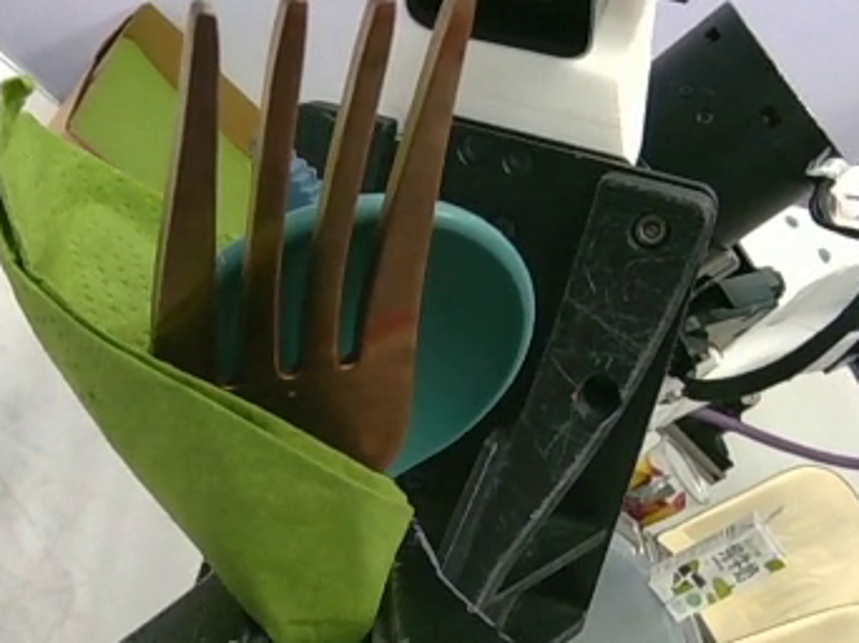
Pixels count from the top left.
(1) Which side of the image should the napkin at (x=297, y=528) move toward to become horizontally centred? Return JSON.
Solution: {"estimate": "right"}
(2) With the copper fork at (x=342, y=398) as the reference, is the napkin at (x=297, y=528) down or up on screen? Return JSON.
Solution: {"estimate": "down"}
